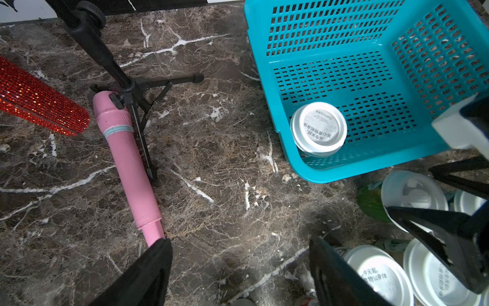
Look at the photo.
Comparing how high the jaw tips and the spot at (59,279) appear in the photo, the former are higher.
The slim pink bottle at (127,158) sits 220 mm from the gripper's fingertips.
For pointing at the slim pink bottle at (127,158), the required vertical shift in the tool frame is down.
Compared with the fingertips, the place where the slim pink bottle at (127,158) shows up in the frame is higher.
